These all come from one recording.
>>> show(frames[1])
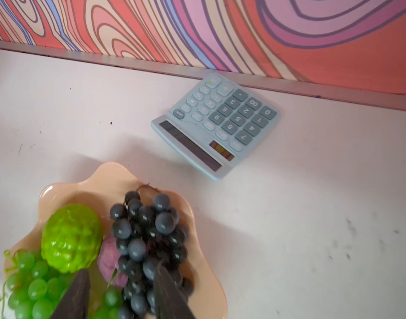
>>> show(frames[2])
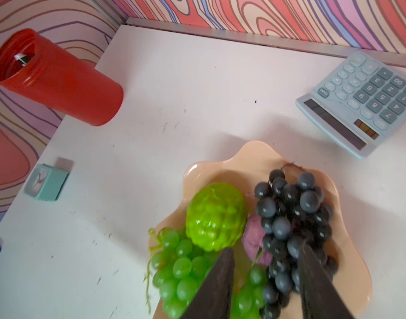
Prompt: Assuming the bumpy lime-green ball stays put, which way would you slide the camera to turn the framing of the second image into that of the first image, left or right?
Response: right

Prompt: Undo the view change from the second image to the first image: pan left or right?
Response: left

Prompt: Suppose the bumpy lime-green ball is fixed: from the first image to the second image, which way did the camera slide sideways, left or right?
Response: left

